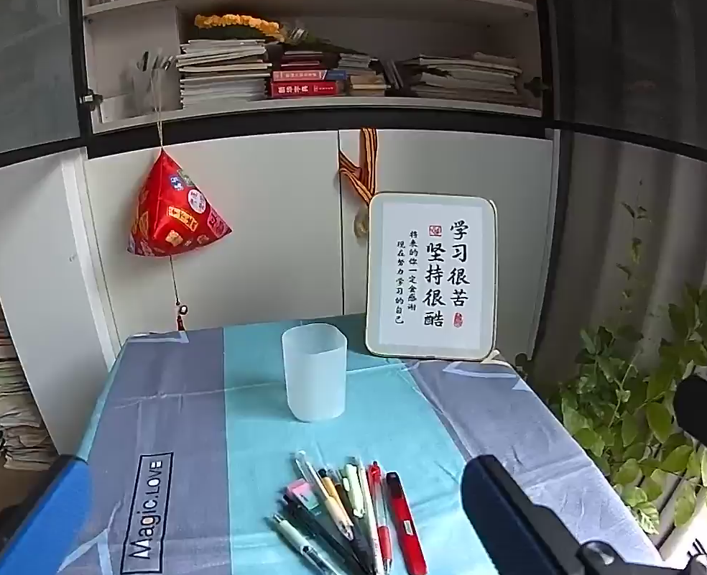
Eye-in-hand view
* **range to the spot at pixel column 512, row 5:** 83.7 cm
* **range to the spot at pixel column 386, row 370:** 60.6 cm
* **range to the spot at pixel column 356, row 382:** 58.0 cm
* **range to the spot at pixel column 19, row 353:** 79.1 cm
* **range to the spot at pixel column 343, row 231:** 92.4 cm
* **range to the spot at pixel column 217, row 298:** 91.4 cm
